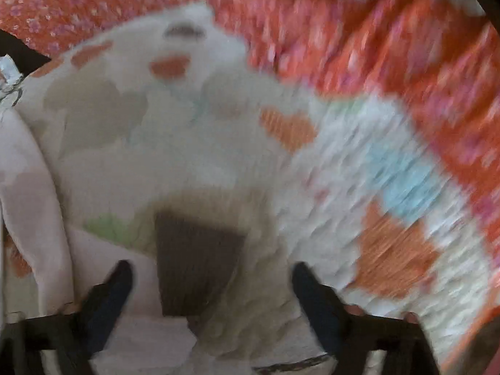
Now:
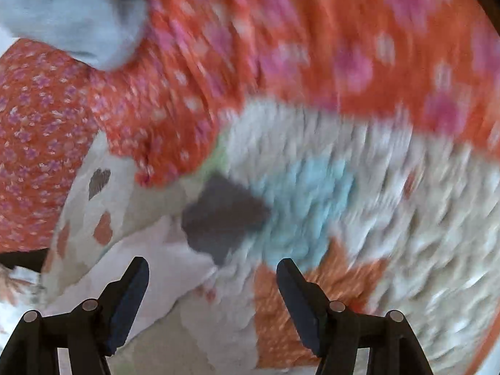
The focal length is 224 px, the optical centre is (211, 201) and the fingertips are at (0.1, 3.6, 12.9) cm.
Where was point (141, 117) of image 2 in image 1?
[290, 26]
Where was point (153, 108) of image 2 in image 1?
[312, 30]
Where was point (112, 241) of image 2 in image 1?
[180, 82]
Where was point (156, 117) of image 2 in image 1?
[309, 38]
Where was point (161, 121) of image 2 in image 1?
[313, 45]
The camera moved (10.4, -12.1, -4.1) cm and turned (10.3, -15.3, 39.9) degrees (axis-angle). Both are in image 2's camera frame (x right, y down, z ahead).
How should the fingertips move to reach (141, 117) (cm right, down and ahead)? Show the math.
Same point in image 1: (290, 26)
Lens distortion: too large to triangulate
Estimated depth: about 30.3 cm
Right of the camera: about -10.3 cm
Down from the camera: about -12.4 cm
Offset = (right, down, depth) - fingertips = (-10.3, -12.4, 30.3) - (0.1, 3.6, 12.9) = (-10.4, -16.0, 17.4) cm
Would the fingertips close on that exact spot? no
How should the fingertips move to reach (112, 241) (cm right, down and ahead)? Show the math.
Same point in image 1: (180, 82)
Lens distortion: too large to triangulate
Estimated depth: about 29.9 cm
Right of the camera: about -14.4 cm
Down from the camera: about 5.8 cm
Offset = (right, down, depth) - fingertips = (-14.4, 5.8, 29.9) - (0.1, 3.6, 12.9) = (-14.5, 2.2, 17.0) cm
Would the fingertips close on that exact spot? no
